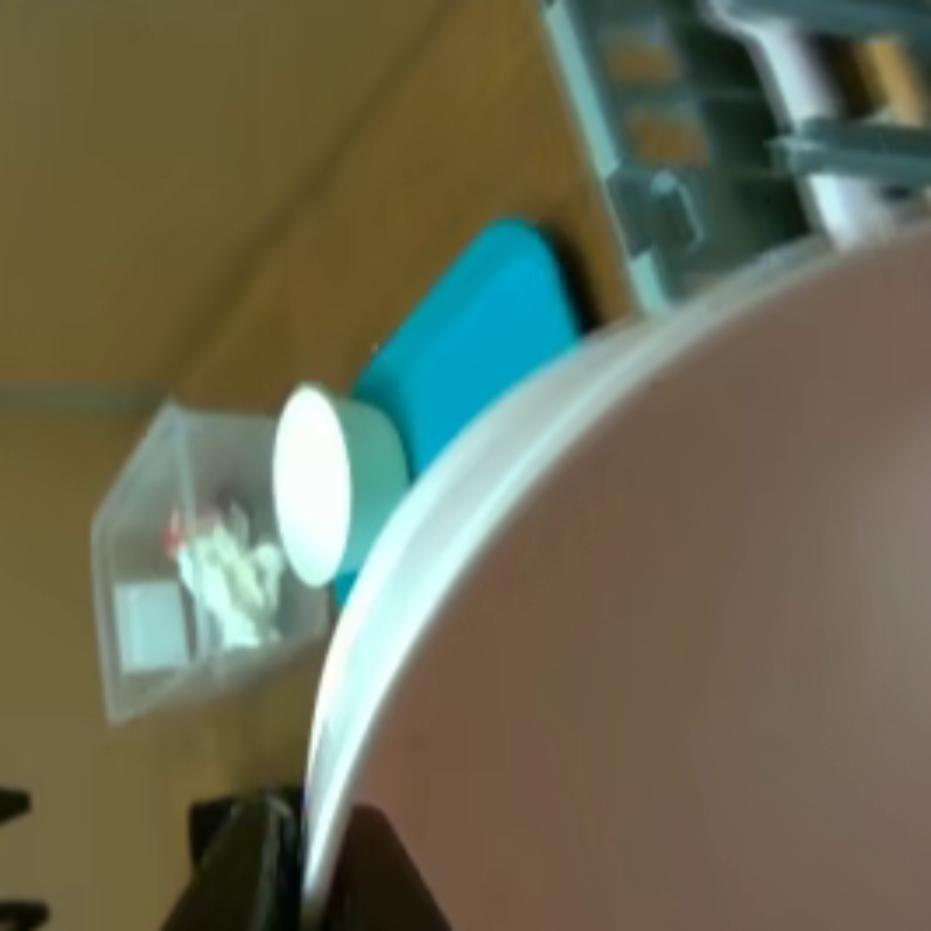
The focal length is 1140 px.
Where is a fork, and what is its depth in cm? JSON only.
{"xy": [799, 68], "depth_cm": 36.4}
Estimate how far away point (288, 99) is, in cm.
72.3
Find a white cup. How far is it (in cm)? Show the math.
Location: (341, 463)
Endpoints: (341, 400), (341, 572)
Apparent size = 572 − 400 = 172 px
Physical size ≈ 9.9 cm
Depth = focal length × physical size / apparent size = 1140 × 9.9 / 172 = 65.6 cm
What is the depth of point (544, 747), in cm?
11.9
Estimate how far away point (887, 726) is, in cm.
12.6
